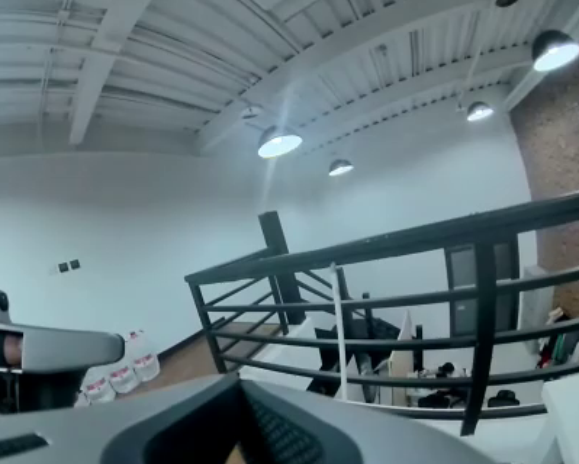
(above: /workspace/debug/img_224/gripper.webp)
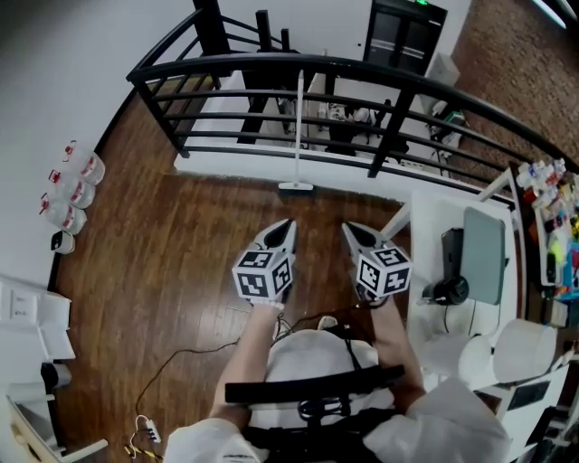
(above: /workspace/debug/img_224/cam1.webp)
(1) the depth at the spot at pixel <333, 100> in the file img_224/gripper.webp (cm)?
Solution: approx. 390 cm
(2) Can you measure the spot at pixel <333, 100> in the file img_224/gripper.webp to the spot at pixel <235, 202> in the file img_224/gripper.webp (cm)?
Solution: approx. 261 cm
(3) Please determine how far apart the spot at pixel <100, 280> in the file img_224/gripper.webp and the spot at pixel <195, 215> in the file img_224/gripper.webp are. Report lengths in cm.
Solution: approx. 166 cm
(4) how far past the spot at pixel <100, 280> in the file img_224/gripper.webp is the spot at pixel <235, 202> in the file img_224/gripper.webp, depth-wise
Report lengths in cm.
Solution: approx. 217 cm
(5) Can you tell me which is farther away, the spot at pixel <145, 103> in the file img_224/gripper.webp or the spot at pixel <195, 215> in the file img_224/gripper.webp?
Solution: the spot at pixel <195, 215> in the file img_224/gripper.webp
